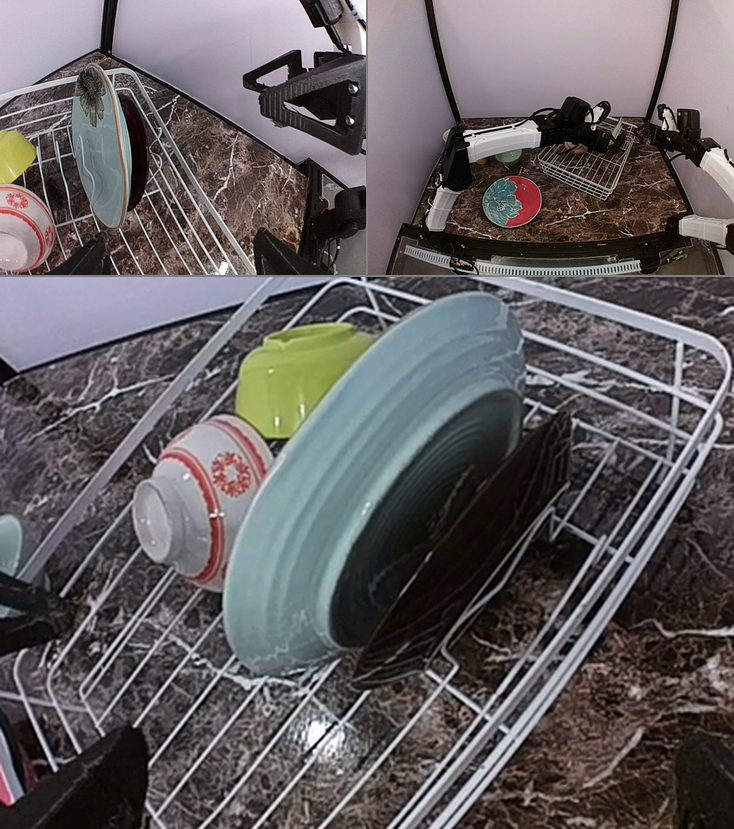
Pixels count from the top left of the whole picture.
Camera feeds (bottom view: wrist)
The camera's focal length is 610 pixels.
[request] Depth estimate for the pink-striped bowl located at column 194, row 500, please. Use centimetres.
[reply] 32.4
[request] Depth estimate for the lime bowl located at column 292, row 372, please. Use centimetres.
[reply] 34.8
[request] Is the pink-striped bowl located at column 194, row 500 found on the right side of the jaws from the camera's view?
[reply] no
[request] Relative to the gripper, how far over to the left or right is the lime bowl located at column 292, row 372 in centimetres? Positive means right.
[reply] -6.9
